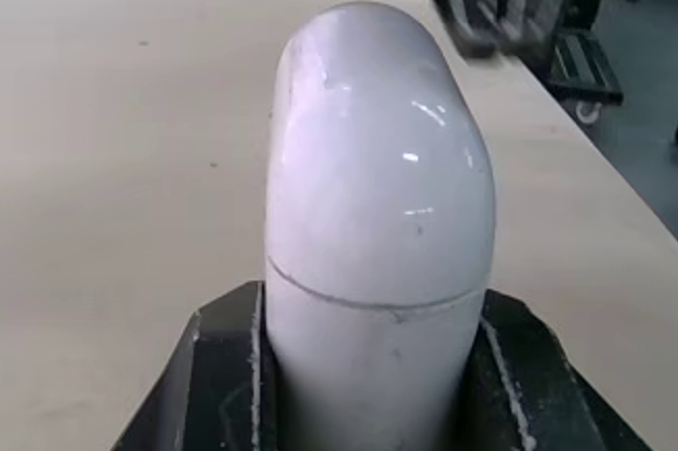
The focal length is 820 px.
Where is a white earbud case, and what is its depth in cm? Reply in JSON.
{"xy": [375, 235], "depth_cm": 6.5}
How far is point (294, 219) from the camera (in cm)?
6.8
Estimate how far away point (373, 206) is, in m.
0.065
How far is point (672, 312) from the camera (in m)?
0.210
